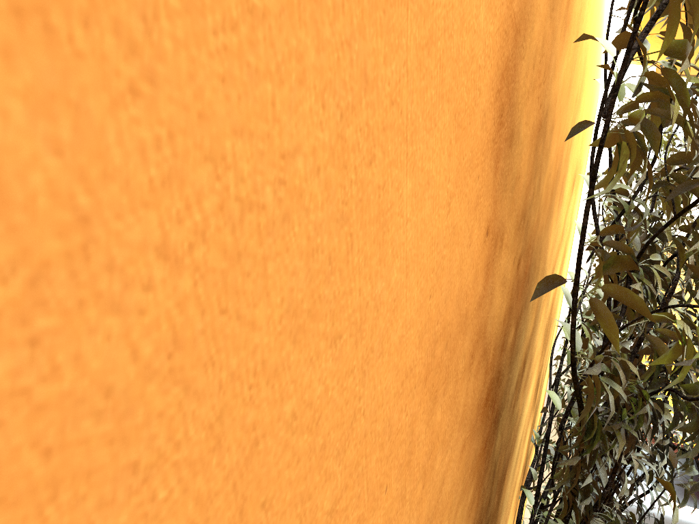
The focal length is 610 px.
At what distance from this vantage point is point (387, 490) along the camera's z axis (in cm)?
52

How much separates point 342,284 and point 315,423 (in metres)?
0.08

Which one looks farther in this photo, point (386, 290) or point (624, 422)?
point (624, 422)

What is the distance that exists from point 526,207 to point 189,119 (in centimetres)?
97

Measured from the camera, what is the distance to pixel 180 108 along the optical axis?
0.64 ft

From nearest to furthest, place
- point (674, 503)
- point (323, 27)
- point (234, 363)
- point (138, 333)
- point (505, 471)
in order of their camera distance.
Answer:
point (138, 333)
point (234, 363)
point (323, 27)
point (674, 503)
point (505, 471)

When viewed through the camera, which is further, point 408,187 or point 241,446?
point 408,187

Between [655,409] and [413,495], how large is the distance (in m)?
0.77

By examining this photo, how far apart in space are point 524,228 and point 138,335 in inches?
39.6

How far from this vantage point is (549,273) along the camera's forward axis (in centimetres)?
195

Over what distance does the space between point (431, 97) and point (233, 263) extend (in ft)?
0.86

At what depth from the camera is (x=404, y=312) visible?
48cm

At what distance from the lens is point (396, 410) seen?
50 cm

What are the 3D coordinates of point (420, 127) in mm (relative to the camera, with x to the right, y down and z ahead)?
(51, -96, 435)

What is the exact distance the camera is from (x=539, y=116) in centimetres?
105

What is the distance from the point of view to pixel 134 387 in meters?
0.20

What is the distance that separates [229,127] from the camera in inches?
8.8

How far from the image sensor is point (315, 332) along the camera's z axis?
1.06 ft

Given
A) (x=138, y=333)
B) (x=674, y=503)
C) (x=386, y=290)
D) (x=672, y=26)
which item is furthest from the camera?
(x=674, y=503)

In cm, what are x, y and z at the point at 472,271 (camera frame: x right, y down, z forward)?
(14, 1, 71)

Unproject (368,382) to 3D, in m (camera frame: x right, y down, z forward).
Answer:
(0.01, 0.08, 0.42)

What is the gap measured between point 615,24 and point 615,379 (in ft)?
22.0

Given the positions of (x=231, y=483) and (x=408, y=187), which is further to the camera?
(x=408, y=187)
